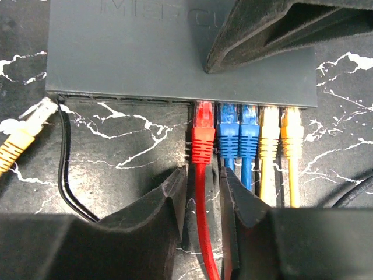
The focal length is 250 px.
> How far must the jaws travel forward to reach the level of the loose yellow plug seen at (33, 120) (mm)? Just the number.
16
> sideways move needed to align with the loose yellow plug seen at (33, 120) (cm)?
9.2 to the left
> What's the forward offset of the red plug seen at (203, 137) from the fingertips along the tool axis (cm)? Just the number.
1.9
